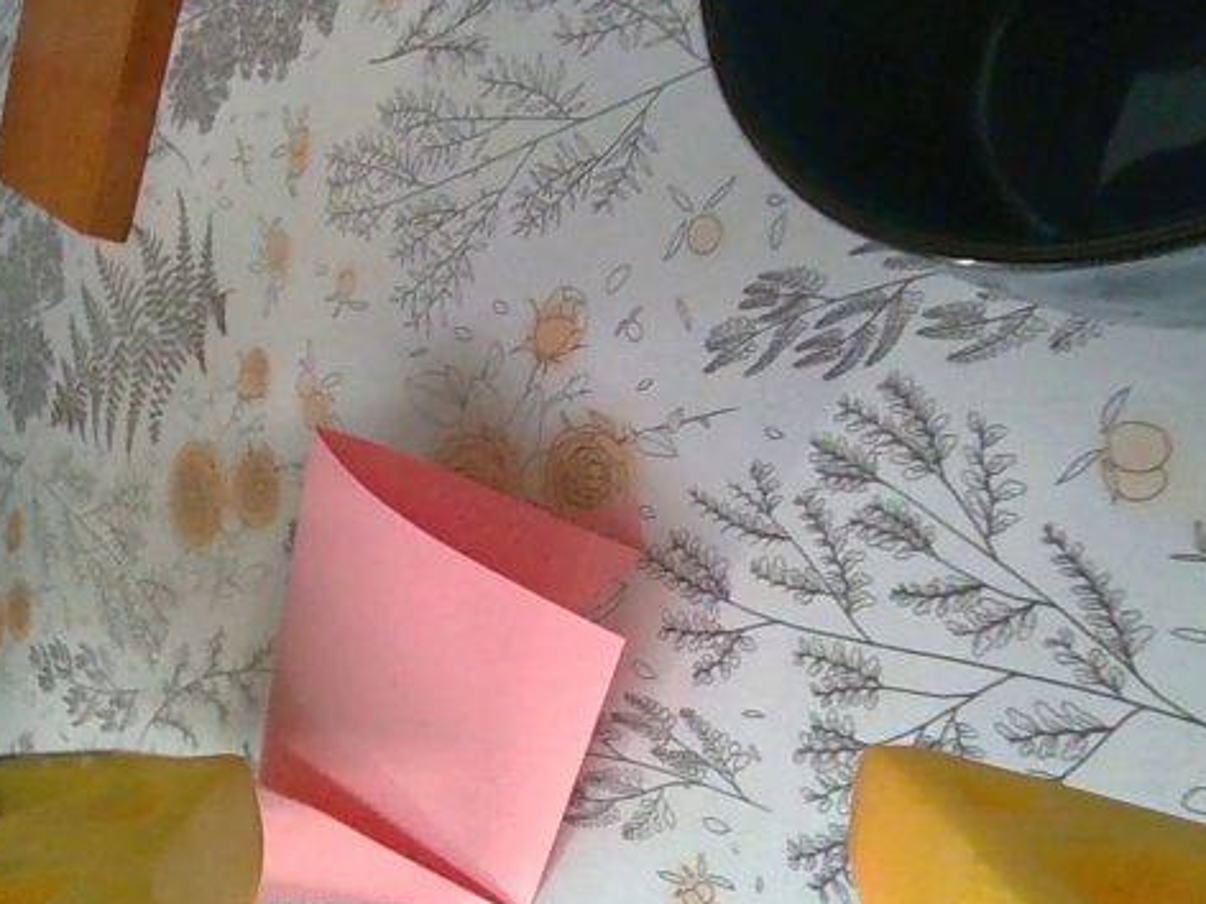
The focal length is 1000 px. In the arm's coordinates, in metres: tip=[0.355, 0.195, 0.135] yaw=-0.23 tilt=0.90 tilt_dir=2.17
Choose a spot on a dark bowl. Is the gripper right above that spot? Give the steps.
Dark bowl: pixel (997, 42)
Going straight down, the gripper lands at: (1001, 668)
Offset right in the image: about 0.012 m
Offset up in the image: about 0.110 m
Image right, in the arm's axes = (cos(yaw), sin(yaw)) = (cos(-0.23), sin(-0.23)) = (0.974, -0.228)
Image up, in the arm's axes = (-sin(yaw), cos(yaw)) = (0.228, 0.974)
Move = offset right * image right + offset up * image up = 0.012 * (0.974, -0.228) + 0.110 * (0.228, 0.974) = (0.037, 0.104) m
Target = tip + move = (0.355, 0.195) + (0.037, 0.104) = (0.392, 0.299) m
Distance to move = sqrt(0.037^2 + 0.104^2) = 0.110 m
Lined up (within 0.02 m)? 0.110 >= 0.02, so no
